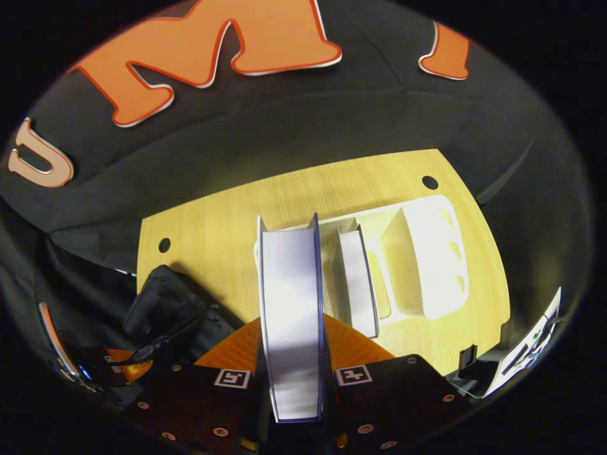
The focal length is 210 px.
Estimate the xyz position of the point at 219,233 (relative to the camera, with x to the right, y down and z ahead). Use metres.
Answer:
(-0.231, 0.018, 0.519)

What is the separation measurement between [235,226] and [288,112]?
1.169ft

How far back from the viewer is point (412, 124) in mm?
384

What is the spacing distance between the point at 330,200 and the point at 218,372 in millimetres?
506

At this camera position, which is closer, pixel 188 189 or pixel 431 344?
pixel 431 344

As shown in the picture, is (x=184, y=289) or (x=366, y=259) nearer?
(x=366, y=259)

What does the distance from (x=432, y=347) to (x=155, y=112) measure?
2.607 ft

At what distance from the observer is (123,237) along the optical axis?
49.8 cm

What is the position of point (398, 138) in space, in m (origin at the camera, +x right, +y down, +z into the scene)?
(0.266, -0.278, 0.459)

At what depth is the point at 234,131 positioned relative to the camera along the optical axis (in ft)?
1.034

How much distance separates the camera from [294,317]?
0.107 meters

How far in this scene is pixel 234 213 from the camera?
0.538m

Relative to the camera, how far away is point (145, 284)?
1.247 ft

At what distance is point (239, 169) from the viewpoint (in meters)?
0.474

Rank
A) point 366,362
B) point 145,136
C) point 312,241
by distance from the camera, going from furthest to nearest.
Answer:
point 145,136 → point 312,241 → point 366,362

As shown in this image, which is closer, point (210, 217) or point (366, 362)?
point (366, 362)

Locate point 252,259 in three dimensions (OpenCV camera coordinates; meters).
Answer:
(-0.125, 0.090, 0.483)

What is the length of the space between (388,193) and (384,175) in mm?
69

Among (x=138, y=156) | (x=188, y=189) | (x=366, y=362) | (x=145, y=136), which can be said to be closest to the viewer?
(x=366, y=362)

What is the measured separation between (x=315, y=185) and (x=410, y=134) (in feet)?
1.062

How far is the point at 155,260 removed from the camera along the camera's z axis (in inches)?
19.81

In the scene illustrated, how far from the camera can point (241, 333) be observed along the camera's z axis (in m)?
0.108

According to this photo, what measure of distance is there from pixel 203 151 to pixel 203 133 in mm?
61
